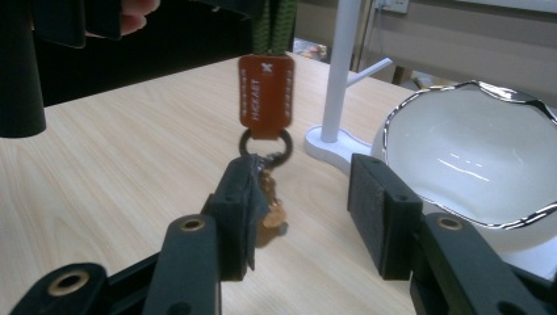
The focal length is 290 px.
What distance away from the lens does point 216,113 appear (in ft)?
1.35

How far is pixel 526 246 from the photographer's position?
0.582 feet

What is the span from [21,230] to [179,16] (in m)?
0.57

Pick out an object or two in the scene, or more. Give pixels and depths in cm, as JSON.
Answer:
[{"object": "brown leather tag", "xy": [266, 96], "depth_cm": 12.7}]

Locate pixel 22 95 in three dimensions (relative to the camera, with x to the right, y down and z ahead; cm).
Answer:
(-13.2, -3.2, 14.6)

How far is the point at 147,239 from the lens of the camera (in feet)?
0.77

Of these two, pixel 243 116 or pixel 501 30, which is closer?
pixel 243 116

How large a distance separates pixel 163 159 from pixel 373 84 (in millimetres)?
393

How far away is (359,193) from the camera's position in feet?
0.31

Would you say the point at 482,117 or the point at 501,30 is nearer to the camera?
the point at 482,117

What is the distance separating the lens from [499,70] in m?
1.32

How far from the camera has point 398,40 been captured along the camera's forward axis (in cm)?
154.2

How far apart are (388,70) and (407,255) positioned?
7.412 feet

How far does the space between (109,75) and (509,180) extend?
678 millimetres

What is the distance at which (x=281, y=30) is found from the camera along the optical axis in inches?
4.70

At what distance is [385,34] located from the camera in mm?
1574

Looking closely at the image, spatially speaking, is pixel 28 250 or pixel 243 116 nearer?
pixel 243 116

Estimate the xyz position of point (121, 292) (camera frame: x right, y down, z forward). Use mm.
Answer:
(-34, 29, 62)
